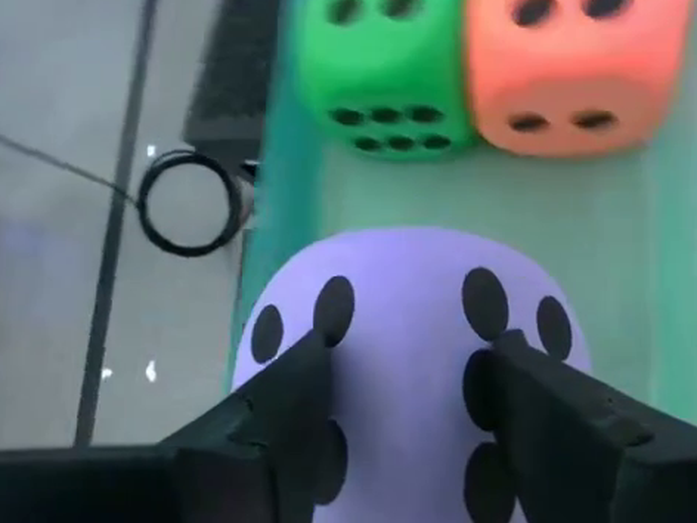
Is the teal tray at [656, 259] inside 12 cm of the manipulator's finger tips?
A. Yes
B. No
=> B. No
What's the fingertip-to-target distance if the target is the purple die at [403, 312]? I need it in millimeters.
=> 13 mm
